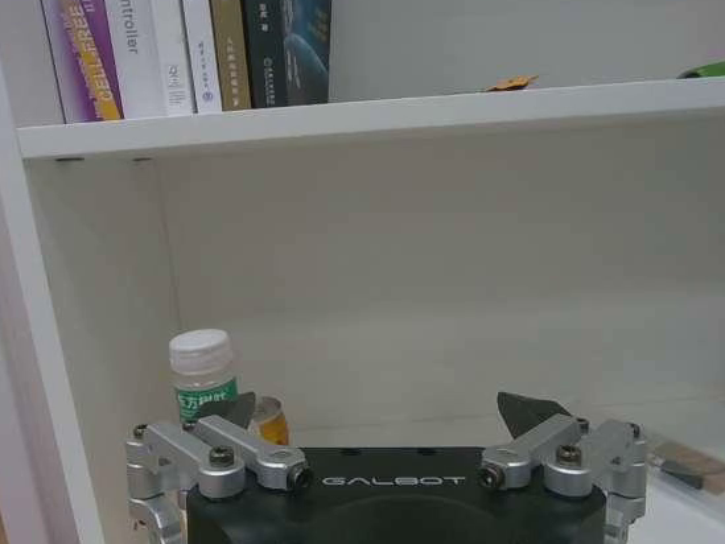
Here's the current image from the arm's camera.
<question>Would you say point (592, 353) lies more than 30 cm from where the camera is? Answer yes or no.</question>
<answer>Yes.</answer>
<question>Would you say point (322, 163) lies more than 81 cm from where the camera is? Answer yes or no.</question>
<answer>No.</answer>
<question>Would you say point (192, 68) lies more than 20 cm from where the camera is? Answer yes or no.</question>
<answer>Yes.</answer>
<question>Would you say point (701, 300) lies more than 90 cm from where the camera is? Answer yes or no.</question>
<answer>No.</answer>
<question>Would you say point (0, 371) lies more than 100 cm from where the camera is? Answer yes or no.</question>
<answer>No.</answer>
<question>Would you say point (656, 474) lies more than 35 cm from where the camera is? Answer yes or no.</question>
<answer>Yes.</answer>
